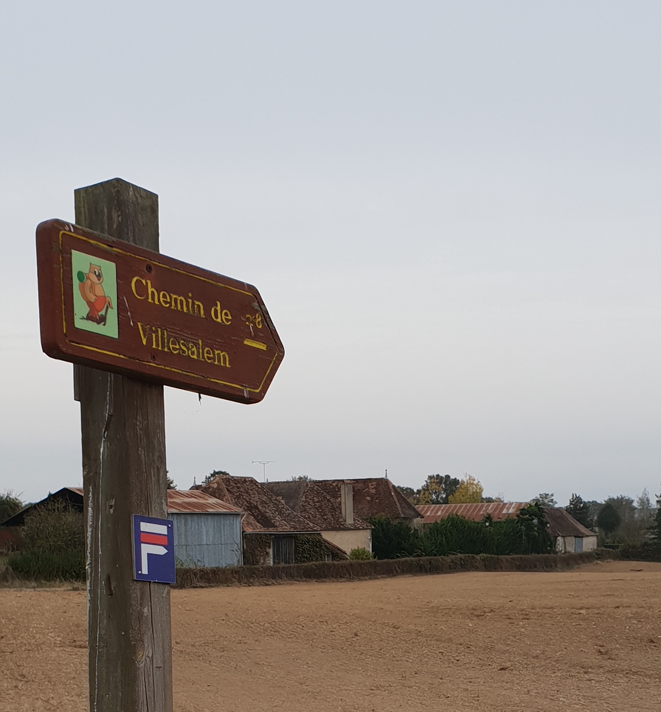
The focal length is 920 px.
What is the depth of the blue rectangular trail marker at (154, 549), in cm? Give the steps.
Edges: (153, 517), (156, 582)
True span across the view ≈ 21.1 cm
Apparent span = √((156 - 153)² + (582 - 517)²) = 65 px
Distance from the camera = focal length × true span / apparent span = 920 × 21.1 / 65 = 298.6 cm
